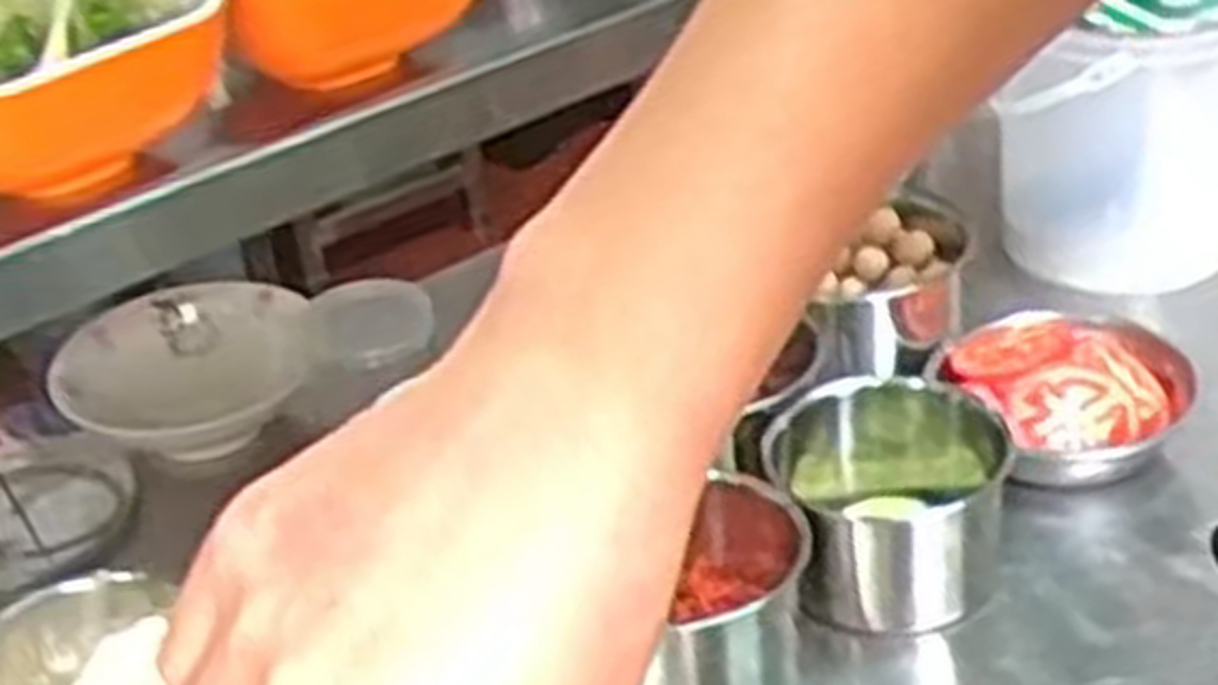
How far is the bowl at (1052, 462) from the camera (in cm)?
106.8
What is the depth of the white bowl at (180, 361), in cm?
116.2
